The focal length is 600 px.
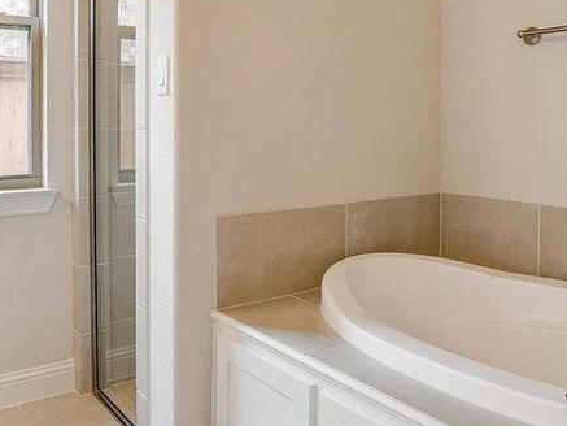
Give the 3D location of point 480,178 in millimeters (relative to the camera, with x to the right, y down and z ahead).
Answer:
(730, -134, 2254)

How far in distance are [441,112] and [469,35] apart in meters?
0.31

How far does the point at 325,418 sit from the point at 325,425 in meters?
0.01

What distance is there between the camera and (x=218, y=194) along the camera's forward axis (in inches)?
70.2

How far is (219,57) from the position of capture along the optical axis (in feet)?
5.64

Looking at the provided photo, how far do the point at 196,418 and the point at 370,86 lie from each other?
1.23m

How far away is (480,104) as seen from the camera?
2.22m

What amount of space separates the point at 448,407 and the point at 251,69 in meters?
1.07

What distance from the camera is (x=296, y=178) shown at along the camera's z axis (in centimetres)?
195

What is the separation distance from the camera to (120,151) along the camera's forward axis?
233cm

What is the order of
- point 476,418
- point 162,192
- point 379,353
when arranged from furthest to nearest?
point 162,192, point 379,353, point 476,418

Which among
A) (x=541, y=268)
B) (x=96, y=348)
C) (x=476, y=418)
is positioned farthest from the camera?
(x=96, y=348)

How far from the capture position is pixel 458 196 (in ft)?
7.68

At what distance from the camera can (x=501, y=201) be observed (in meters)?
2.19

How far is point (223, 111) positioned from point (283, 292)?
62cm

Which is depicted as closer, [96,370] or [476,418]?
[476,418]

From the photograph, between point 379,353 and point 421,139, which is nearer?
point 379,353

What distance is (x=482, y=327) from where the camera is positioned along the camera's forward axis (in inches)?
76.9

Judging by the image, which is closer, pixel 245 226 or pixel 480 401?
pixel 480 401

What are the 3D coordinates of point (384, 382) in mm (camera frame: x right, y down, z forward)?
(214, 356, 1339)

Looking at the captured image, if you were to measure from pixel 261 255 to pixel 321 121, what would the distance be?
1.59 feet

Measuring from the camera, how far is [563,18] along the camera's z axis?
1919mm

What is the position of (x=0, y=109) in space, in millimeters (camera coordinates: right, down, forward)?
(-1143, -417, 2327)
